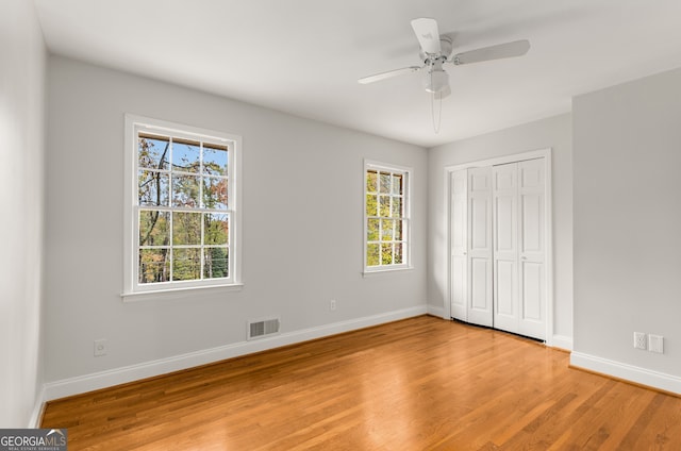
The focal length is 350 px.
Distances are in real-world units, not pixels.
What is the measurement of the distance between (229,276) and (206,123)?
5.15 feet

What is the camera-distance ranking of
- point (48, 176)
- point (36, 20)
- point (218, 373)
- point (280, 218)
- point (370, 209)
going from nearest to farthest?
1. point (36, 20)
2. point (48, 176)
3. point (218, 373)
4. point (280, 218)
5. point (370, 209)

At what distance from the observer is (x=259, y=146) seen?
12.6 ft

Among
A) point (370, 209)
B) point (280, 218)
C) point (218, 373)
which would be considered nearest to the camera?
point (218, 373)

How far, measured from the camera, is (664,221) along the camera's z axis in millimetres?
2969

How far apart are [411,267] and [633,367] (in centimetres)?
285

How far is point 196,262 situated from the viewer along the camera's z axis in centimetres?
348

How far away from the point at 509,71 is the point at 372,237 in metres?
2.76

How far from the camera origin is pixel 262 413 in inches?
101

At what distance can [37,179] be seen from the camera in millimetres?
2348

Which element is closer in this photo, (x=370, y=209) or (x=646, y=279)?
(x=646, y=279)

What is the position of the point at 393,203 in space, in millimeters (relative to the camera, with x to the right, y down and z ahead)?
(812, -336, 5379)

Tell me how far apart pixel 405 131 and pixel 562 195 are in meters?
2.05

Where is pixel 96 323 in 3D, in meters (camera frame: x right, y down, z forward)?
(-2.02, 0.81, 2.89)

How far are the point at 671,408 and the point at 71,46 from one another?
17.4ft

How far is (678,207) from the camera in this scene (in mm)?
2908

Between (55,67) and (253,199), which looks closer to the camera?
(55,67)

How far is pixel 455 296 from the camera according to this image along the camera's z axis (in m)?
5.27

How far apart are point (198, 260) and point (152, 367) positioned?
103 centimetres

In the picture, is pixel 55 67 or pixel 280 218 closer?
pixel 55 67

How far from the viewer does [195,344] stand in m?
3.40

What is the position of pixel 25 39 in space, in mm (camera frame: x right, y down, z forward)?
(-1667, -981, 1845)

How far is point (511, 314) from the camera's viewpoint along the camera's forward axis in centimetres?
457
